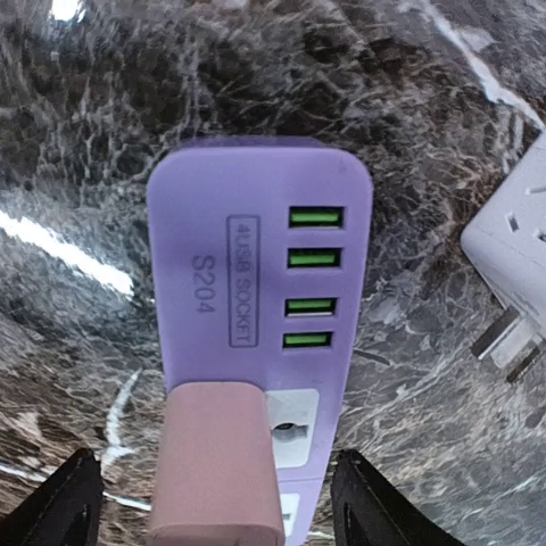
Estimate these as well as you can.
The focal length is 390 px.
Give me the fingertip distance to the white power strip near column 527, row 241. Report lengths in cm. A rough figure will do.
Distance is 10 cm.
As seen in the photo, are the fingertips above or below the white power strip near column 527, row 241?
The fingertips appear below the white power strip near column 527, row 241 in the photo.
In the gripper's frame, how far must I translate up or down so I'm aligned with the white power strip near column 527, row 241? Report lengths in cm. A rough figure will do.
It's 6 cm up.
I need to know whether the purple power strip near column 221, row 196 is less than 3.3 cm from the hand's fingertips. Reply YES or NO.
NO
